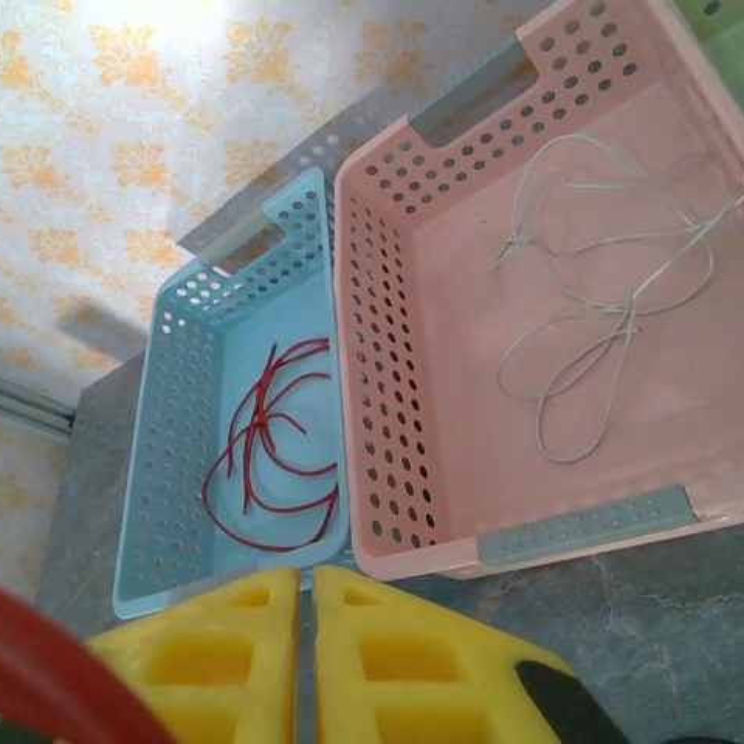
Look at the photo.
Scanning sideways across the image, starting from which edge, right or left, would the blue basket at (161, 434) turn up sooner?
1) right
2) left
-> 2
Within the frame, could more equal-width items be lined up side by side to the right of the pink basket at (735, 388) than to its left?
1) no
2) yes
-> 1
